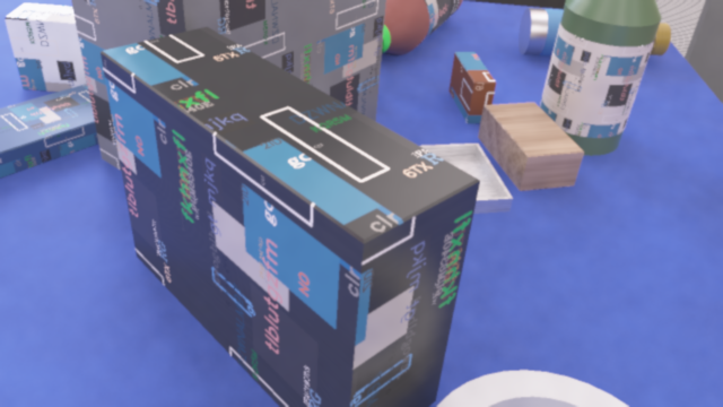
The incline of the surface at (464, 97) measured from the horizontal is 90 deg.
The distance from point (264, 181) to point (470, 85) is 0.306 m.
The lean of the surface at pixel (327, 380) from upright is 0 deg.
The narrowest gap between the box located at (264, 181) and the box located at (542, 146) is 0.169 m.
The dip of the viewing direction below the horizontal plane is 35 deg.
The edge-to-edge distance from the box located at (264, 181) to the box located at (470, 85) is 0.213 m.
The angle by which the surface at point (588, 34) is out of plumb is 0 deg.
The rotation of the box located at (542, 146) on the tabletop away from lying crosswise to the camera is 76 deg.
